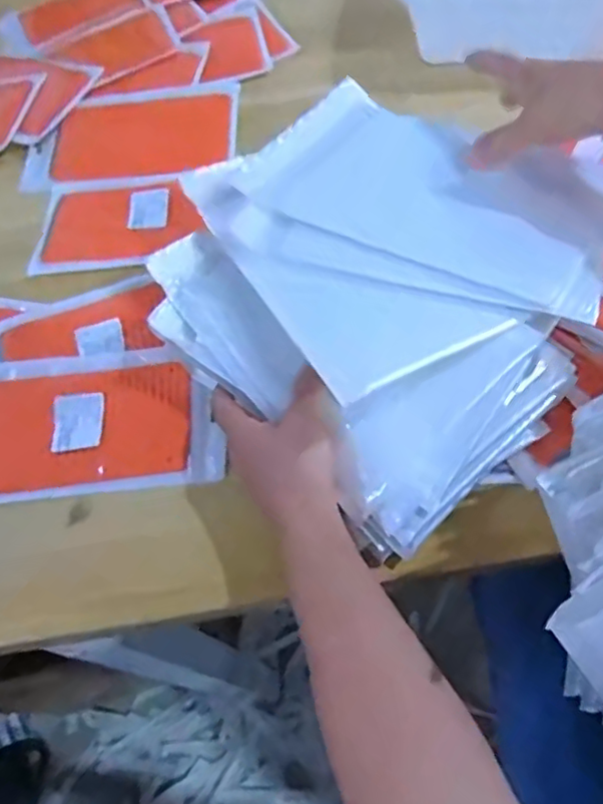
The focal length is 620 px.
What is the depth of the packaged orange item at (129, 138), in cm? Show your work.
Opposite edges: (29, 149), (237, 126)
Physical span ≈ 23.2 cm
Span in the image = √((237 − 29)² + (149 − 126)²) = 209 px
Depth = focal length × physical span / span in the image = 620 × 23.2 / 209 = 68.8 cm
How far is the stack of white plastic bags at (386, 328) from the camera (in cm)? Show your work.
Opposite edges: (193, 171), (486, 476)
Physical span ≈ 31.9 cm
Span in the image = √((486 − 193)² + (476 − 171)²) = 423 px
Depth = focal length × physical span / span in the image = 620 × 31.9 / 423 = 46.8 cm
